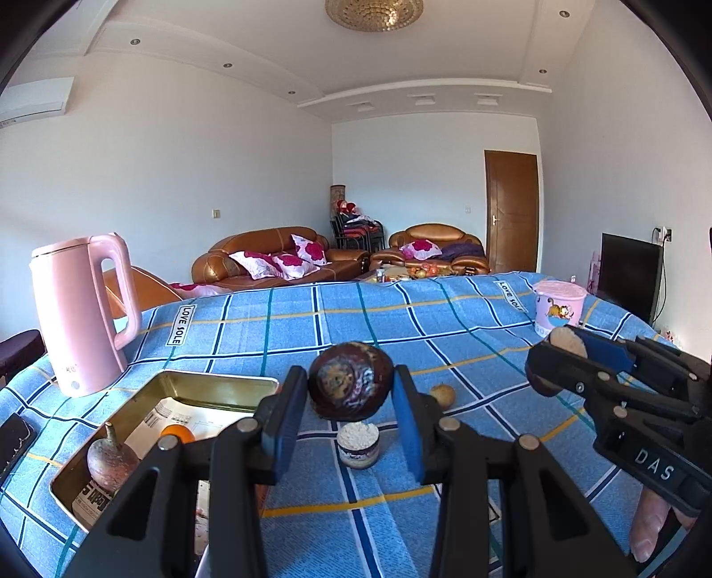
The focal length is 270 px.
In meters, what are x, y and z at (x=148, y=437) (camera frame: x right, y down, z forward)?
(-0.195, 0.131, 0.189)

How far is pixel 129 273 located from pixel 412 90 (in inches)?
157.21

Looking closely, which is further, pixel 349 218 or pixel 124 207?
pixel 349 218

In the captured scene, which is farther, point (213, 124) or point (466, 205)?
point (466, 205)

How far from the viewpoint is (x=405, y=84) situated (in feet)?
8.80

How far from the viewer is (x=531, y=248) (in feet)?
11.58

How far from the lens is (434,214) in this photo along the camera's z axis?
3.95 m

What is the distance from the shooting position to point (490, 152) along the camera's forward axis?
3.33 meters

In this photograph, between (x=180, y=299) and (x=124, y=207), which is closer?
(x=180, y=299)

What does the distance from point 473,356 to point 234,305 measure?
38.6cm

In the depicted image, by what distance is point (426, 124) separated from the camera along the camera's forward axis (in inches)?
140.46

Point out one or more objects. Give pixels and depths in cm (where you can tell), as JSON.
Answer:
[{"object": "open gold-lined tin", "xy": [209, 387], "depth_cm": 24.5}, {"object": "small tan fruit", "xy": [443, 395]}, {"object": "pink kettle", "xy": [80, 311]}, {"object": "dark brown mottled round fruit", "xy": [350, 386], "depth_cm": 11.0}, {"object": "reddish-brown fruit", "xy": [112, 460]}]

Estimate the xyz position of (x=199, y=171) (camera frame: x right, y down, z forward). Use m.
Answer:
(-1.485, -1.323, 2.181)

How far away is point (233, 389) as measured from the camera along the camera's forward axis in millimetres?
242

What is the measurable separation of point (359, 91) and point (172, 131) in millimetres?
2528

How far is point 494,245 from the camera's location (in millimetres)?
3745

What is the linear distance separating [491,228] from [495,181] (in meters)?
0.76

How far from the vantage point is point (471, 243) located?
3.38 metres
